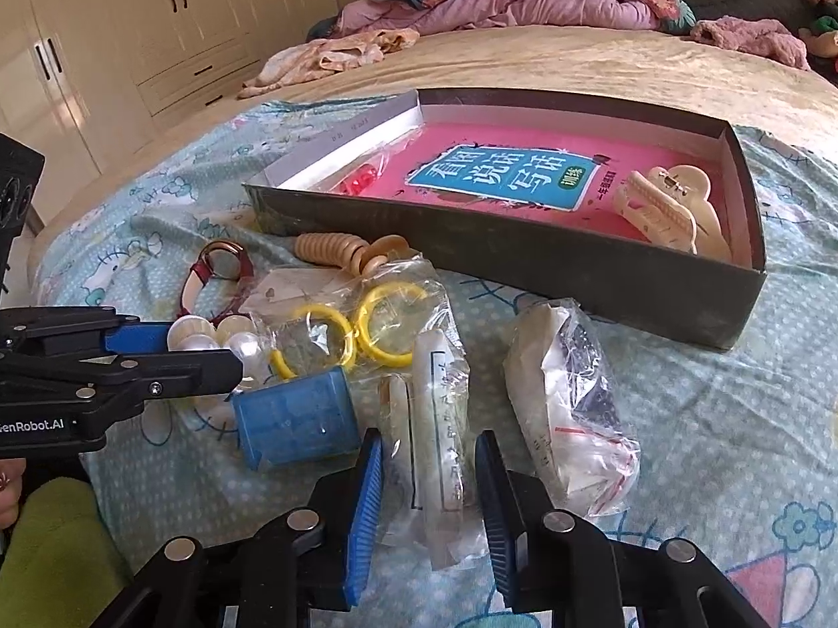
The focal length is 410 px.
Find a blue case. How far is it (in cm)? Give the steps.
Location: (301, 419)
Edges: (285, 381), (305, 460)
Apparent size = √((305 − 285)² + (460 − 381)²) = 81 px
Physical size ≈ 2.9 cm
Distance from the camera = focal length × physical size / apparent size = 410 × 2.9 / 81 = 14.7 cm
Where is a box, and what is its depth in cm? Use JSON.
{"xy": [558, 241], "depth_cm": 15.2}
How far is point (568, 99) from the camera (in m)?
0.297
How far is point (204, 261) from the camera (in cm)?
24.5
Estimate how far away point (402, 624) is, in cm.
10.5
